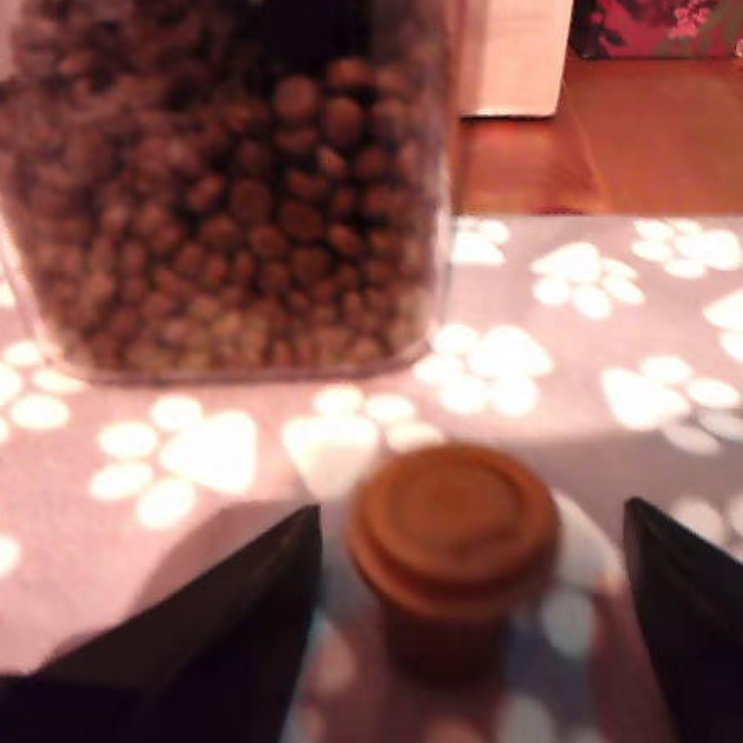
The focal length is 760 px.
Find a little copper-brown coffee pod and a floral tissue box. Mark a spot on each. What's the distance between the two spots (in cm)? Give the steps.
Little copper-brown coffee pod: pixel (454, 532), depth ≈ 10.4 cm
Floral tissue box: pixel (648, 2), depth ≈ 34.6 cm
Gap across the image ≈ 20.8 cm
Depth gap = 34.6 − 10.4 = 24.2 cm
Distance = √(gap across the image² + depth gap²) = √(20.8² + 24.2²) = 31.9 cm
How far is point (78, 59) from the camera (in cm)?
12.6
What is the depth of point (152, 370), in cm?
16.6
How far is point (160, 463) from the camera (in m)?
0.152
